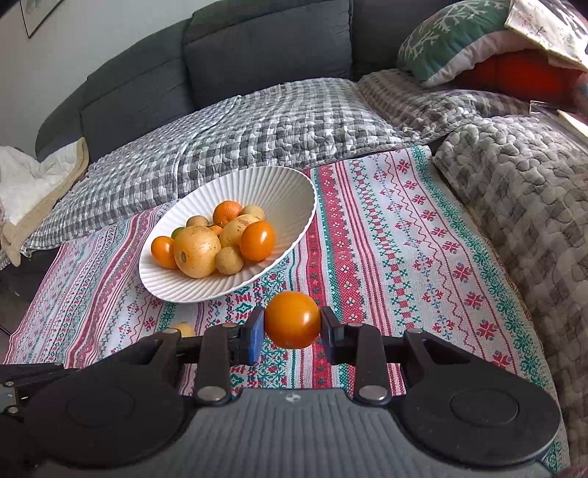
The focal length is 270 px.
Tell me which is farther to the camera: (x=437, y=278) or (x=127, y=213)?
(x=127, y=213)

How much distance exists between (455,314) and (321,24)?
2.738 feet

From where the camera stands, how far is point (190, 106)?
0.84 meters

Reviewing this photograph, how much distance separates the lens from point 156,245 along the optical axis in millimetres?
260

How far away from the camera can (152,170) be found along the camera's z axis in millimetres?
444

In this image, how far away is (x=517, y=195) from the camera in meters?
0.19

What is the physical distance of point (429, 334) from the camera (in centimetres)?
8.4

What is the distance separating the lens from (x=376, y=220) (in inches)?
10.69

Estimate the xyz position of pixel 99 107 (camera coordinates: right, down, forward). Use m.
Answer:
(-0.820, -0.609, 0.832)

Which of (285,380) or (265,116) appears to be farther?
(265,116)

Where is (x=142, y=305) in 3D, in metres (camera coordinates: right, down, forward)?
(-0.175, 0.065, 0.282)

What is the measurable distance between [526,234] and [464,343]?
0.387ft

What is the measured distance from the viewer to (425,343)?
8.0 centimetres

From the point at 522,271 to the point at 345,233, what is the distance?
17.9 centimetres

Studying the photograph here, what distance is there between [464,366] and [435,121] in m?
0.36

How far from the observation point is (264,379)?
18.7 centimetres

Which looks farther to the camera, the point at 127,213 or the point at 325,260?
the point at 127,213

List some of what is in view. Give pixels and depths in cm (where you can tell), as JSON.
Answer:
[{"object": "patterned cloth", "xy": [404, 239], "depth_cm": 24.3}, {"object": "white ribbed bowl", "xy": [290, 184], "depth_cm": 30.9}, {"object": "yellow fruit", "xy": [184, 328]}, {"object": "orange tomato", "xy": [292, 320], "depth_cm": 12.3}]
